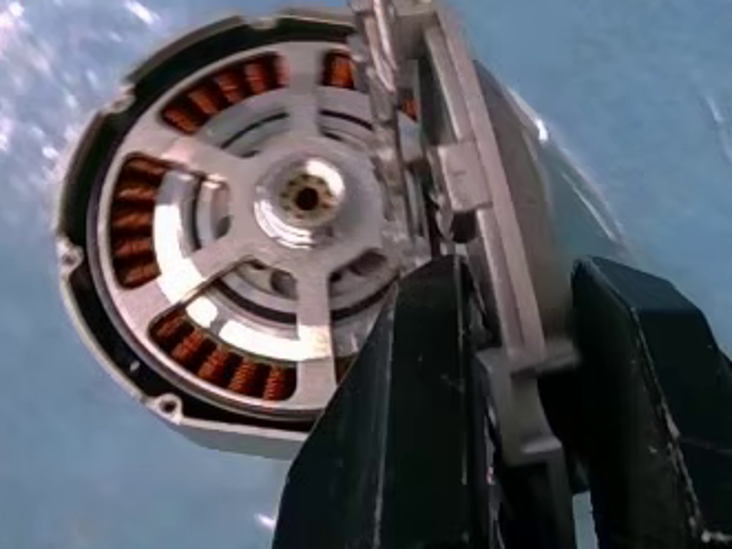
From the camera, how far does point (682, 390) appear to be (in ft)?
0.23

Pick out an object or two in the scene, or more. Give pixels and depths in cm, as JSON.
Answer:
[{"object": "spoked rotor", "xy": [306, 195], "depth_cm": 15.2}, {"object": "lid", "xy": [476, 169], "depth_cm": 8.8}, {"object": "housing", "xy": [98, 253], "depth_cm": 15.1}]

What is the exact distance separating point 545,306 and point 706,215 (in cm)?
13.3

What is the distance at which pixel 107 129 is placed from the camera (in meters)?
0.15

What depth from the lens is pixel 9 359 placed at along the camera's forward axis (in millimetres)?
215

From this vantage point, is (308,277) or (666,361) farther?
(308,277)

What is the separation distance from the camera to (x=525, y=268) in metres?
0.08

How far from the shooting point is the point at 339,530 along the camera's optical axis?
66 millimetres

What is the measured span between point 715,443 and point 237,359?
0.311 feet

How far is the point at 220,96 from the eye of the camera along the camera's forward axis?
156 mm

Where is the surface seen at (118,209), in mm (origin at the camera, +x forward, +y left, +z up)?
(153, 43, 11)

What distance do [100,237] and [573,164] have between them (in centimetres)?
11.2

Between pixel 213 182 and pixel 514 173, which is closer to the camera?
pixel 514 173

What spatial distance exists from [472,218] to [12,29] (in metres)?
0.19

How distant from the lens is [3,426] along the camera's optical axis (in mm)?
212

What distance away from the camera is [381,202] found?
0.15m

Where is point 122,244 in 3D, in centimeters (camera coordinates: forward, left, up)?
(15.3, 4.2, 0.5)

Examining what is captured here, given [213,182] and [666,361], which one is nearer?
[666,361]
